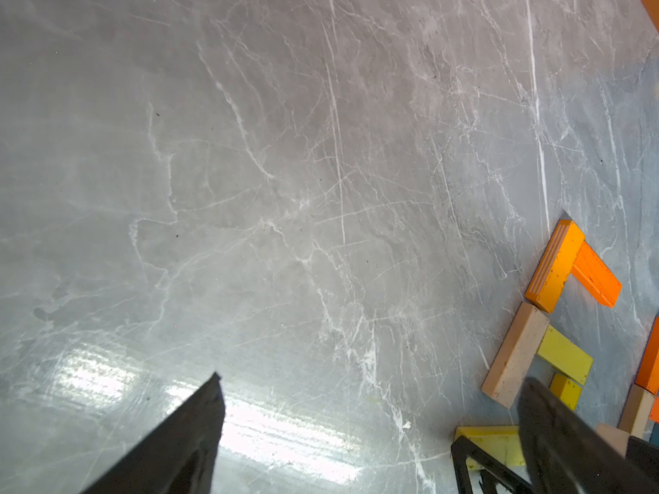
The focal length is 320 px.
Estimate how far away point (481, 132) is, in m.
0.283
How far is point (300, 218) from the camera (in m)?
0.219
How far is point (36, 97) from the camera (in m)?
0.160
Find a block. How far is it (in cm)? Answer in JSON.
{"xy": [528, 328], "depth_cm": 30.1}
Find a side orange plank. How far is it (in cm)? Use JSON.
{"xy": [652, 368], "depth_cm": 40.6}
